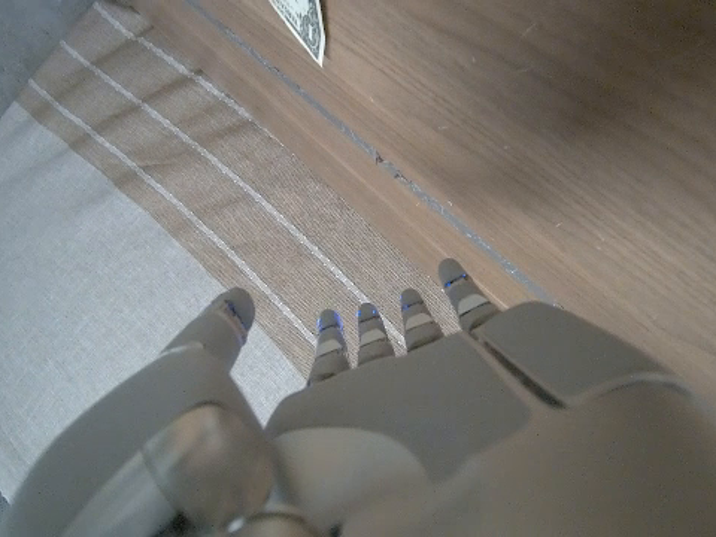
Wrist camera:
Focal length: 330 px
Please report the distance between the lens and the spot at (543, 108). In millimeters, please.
133 millimeters

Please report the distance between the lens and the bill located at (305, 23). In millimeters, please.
222 millimeters

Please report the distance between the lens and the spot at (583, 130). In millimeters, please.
126 millimeters

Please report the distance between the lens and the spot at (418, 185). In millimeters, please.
283 millimeters

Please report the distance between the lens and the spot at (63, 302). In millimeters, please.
660 millimeters

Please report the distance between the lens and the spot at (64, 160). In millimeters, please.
690 millimeters

